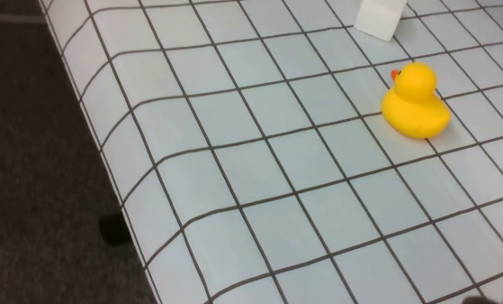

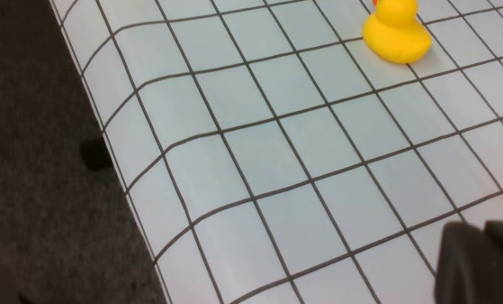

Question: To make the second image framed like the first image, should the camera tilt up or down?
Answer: up

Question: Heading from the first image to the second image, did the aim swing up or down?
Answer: down

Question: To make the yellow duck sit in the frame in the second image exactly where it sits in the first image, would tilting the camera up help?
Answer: yes

